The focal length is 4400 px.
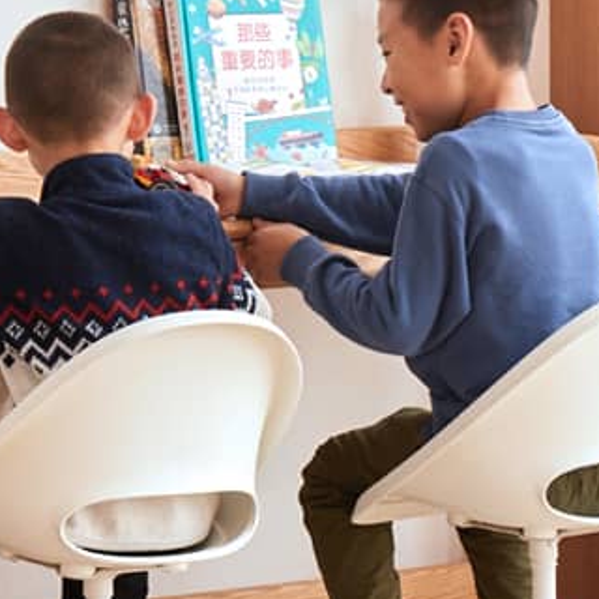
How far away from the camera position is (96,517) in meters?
4.50

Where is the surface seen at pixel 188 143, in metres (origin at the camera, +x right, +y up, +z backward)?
(-0.14, 0.20, -5.72)

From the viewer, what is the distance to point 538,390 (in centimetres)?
461

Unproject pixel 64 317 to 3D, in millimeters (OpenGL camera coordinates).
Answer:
(-242, -18, -4541)

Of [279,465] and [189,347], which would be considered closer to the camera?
[189,347]

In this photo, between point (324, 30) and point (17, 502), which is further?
point (324, 30)

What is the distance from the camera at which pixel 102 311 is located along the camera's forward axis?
453 cm

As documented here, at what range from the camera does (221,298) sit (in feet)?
15.3

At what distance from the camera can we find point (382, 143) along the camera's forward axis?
6068 millimetres

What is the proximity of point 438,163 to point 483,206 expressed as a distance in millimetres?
69

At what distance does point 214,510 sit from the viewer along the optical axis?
4.63 m

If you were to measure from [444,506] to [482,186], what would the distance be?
353 mm

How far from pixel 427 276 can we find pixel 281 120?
1.03 meters

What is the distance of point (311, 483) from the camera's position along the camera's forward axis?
5.23 m

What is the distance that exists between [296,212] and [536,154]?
405 millimetres

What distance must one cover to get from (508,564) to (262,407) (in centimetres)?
79

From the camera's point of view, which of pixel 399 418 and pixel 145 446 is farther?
pixel 399 418

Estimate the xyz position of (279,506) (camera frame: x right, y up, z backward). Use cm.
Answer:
(-3, -29, -609)

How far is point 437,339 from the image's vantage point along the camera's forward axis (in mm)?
4909

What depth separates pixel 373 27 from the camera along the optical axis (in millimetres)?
6100

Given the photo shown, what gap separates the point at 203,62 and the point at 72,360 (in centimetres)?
146
